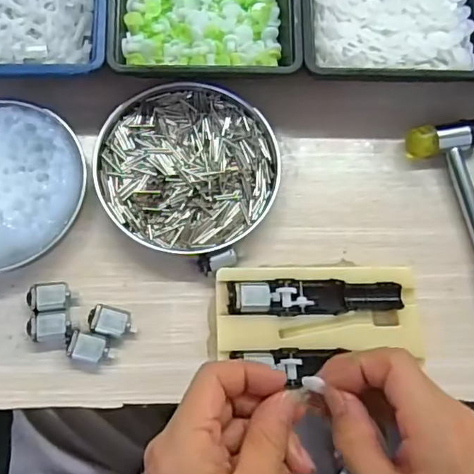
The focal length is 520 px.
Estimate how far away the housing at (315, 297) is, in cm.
36.2
